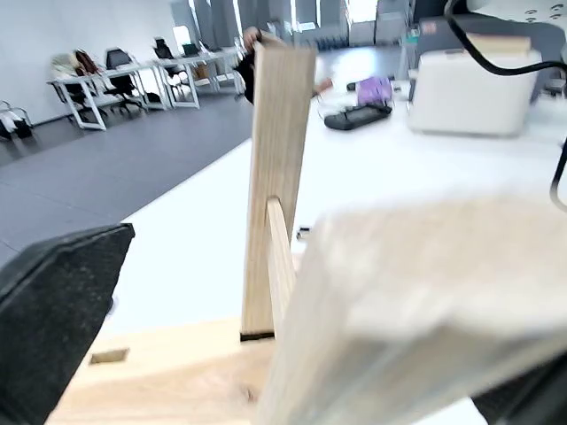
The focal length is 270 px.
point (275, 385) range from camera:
74 millimeters
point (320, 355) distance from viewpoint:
52 millimeters
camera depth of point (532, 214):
62 millimeters
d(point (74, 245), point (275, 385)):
64 millimeters
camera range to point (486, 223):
63 millimeters
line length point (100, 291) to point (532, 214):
112 millimeters
